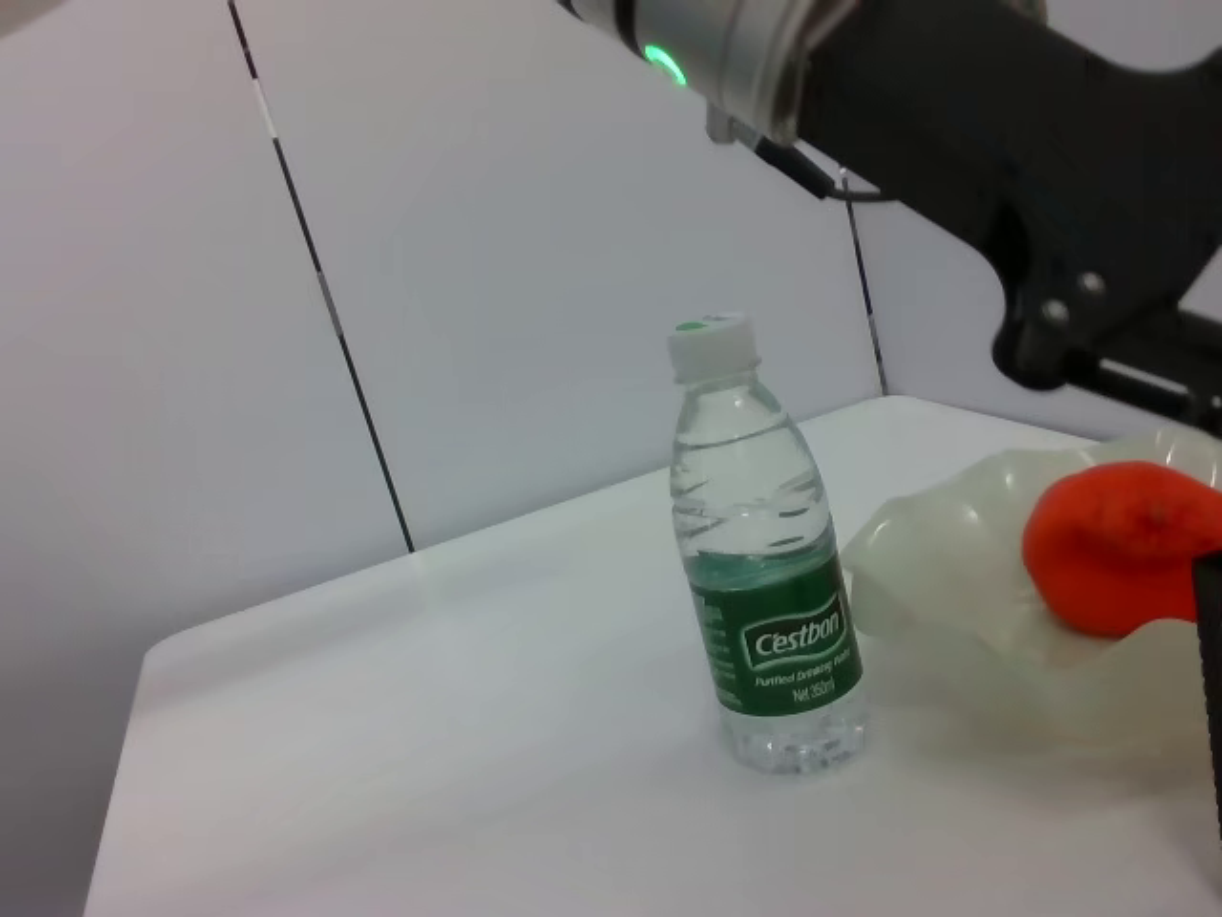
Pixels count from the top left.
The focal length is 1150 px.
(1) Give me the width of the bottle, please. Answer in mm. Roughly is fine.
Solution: 59
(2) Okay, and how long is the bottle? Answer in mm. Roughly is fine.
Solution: 180
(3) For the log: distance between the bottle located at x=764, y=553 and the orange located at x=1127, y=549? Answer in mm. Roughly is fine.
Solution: 153
